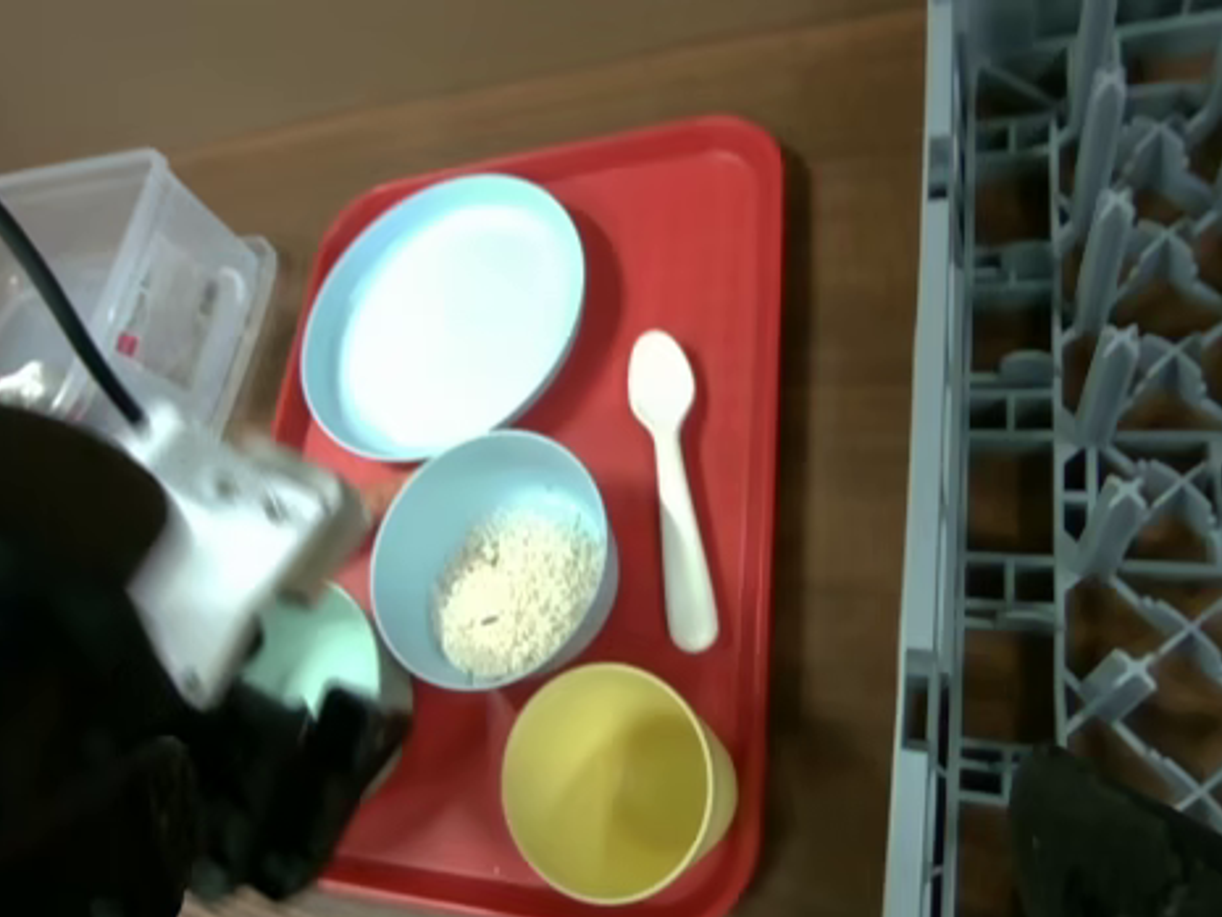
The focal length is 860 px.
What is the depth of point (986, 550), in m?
0.344
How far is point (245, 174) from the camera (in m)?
0.642
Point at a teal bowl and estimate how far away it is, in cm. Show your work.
Location: (511, 471)
Edges: (371, 599), (607, 525)
Span in pixels = sqrt((607 - 371)**2 + (599 - 525)**2) = 247 px
True span ~ 11.5 cm
Distance = focal length * true span / span in pixels = 860 * 11.5 / 247 = 40.0 cm
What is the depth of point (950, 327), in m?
0.290
